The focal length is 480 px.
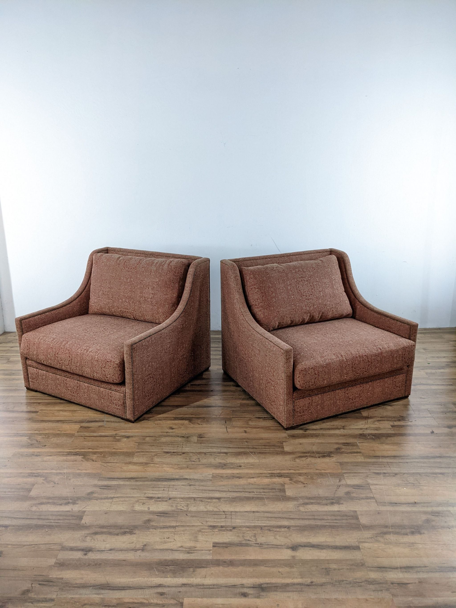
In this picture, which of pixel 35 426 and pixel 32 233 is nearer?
pixel 35 426

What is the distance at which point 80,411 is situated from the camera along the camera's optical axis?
2795 mm

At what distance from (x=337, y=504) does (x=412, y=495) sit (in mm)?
337

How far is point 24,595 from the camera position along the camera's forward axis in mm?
1605

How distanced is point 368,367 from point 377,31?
2568 millimetres

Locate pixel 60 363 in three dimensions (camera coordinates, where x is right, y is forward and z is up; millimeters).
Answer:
(-966, 2789, -345)

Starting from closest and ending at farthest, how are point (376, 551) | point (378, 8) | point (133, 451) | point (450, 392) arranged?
point (376, 551), point (133, 451), point (450, 392), point (378, 8)

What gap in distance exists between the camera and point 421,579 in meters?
1.66

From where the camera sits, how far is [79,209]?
388 centimetres

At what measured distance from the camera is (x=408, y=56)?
3.64m

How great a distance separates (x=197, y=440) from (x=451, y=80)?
10.8 feet

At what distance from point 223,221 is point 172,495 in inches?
92.4

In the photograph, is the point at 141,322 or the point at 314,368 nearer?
the point at 314,368

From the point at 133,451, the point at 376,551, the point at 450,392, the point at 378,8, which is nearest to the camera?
the point at 376,551

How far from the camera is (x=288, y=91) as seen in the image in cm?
366

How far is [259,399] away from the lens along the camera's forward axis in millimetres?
2770

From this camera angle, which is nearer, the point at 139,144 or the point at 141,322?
the point at 141,322

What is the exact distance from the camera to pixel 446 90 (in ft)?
12.2

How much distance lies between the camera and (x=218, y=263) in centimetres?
396

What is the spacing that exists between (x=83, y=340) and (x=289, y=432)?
127 cm

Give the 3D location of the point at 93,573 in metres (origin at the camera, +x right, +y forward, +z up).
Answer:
(-0.47, 1.69, -0.94)

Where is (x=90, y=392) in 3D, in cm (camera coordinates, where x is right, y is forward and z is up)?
(-78, 275, -50)

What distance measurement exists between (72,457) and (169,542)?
0.77m
